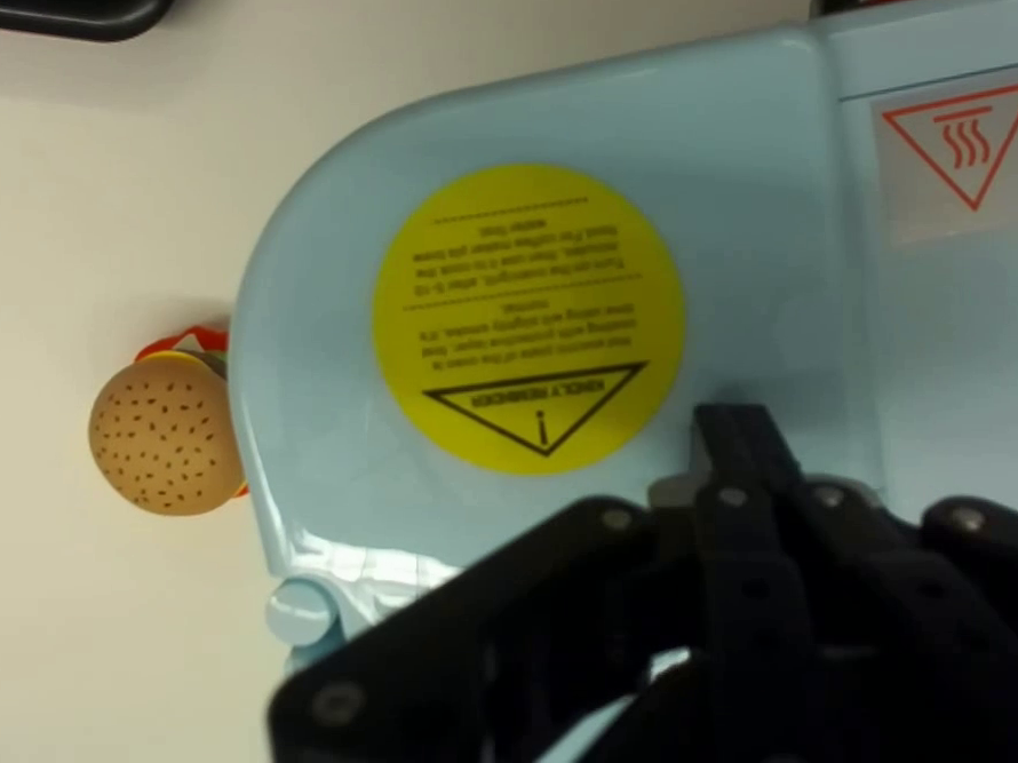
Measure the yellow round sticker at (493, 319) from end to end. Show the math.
Physical span ≈ 6.4 cm
Edge pixels: (373, 319), (683, 319)
Span in the image = 683 - 373 = 310 px
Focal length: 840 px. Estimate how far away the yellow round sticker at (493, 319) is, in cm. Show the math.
Depth = focal length · physical span / span in the image = 840 · 6.4 / 310 = 17.3 cm
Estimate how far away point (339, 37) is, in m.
0.36
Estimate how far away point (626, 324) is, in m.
0.17
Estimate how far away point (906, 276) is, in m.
0.17
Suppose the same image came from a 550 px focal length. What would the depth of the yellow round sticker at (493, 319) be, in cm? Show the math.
Depth = focal length · physical span / span in the image = 550 · 6.4 / 310 = 11.4 cm
